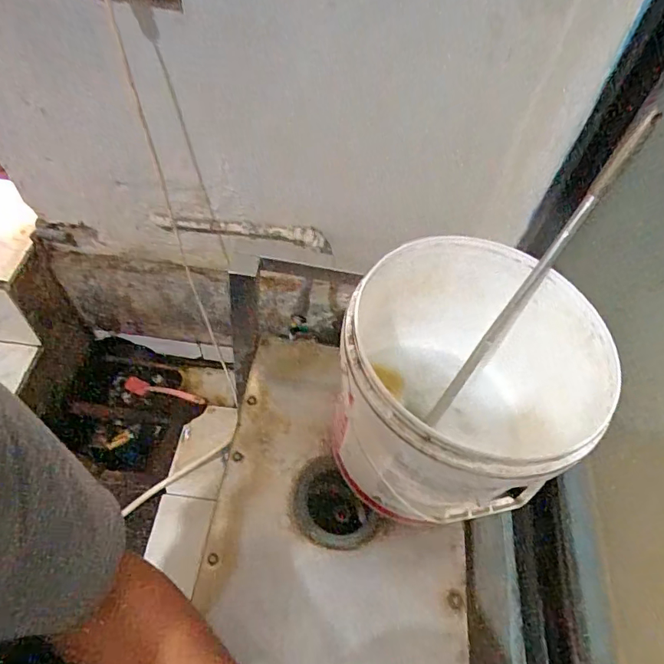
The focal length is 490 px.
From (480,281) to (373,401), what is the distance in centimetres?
30.6

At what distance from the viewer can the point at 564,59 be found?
0.95 meters

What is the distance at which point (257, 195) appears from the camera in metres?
1.09

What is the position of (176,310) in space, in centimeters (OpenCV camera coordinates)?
(-43.4, -5.9, 136.3)

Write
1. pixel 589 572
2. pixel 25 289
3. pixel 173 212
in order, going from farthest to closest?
pixel 25 289 → pixel 173 212 → pixel 589 572

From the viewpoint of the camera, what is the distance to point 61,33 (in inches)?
31.90

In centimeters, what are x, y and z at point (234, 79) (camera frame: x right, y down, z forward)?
(-16.6, -42.9, 82.8)

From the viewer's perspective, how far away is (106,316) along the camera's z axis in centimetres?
141.9

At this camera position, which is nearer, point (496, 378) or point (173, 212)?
point (496, 378)

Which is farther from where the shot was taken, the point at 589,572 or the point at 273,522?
the point at 273,522

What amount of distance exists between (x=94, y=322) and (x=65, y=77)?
740mm

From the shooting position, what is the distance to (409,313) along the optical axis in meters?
0.78

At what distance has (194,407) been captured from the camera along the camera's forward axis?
158.7 cm

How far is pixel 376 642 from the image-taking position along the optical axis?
2.090 ft

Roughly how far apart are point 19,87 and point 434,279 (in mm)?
895

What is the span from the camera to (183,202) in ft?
3.65

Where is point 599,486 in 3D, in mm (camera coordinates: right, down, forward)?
(323, 186, 588)

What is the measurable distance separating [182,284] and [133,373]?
476 mm

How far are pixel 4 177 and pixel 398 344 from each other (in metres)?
1.00

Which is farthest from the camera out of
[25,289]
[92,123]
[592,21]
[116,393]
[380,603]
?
[116,393]

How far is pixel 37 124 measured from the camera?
39.84 inches

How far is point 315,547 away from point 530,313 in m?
0.44

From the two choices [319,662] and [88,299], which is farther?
[88,299]
